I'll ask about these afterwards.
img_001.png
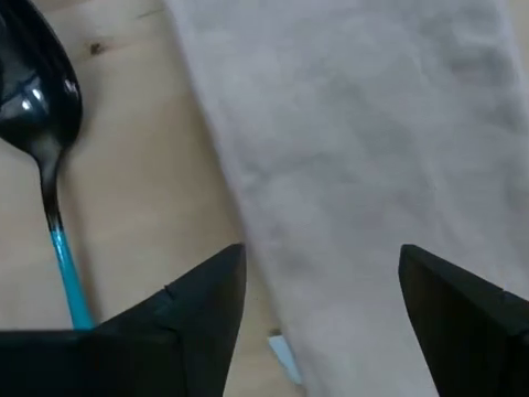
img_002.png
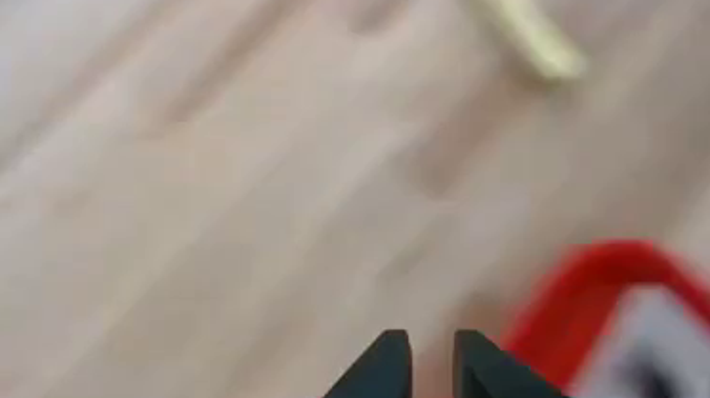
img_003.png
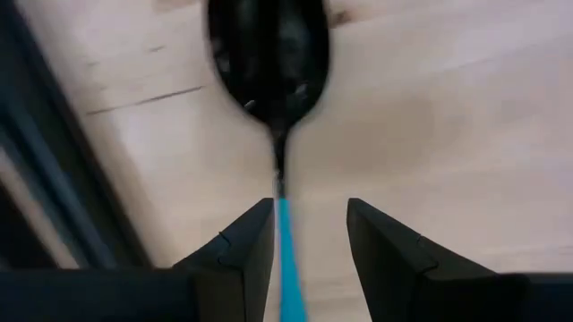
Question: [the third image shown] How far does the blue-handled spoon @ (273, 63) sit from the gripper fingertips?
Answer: 5.8 cm

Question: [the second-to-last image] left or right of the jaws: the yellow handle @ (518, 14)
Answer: right

